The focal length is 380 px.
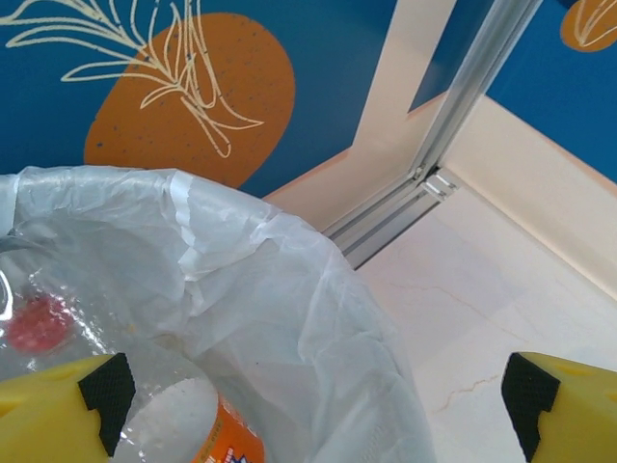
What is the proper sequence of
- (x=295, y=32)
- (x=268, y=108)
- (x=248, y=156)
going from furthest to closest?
(x=248, y=156), (x=268, y=108), (x=295, y=32)

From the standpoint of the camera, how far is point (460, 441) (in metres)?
0.40

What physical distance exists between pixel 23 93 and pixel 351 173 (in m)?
0.37

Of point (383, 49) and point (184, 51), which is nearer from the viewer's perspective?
point (184, 51)

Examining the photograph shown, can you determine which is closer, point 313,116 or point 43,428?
point 43,428

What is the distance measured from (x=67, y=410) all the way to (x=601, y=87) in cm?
57.3

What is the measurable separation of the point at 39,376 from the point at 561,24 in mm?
572

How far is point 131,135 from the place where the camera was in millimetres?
218

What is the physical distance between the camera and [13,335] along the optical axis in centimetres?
19.9

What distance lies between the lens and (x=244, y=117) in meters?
0.28

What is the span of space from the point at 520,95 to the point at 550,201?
0.523 feet

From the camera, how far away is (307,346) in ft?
0.59

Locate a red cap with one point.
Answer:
(39, 323)

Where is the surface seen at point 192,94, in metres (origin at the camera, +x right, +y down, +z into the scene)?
(-0.071, -0.083, 0.228)

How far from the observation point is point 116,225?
191mm

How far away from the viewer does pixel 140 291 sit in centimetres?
22.7

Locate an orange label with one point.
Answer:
[227,434]

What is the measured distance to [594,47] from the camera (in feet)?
1.40

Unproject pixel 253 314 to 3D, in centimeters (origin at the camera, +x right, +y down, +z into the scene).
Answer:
(-3.1, 4.7, 21.2)
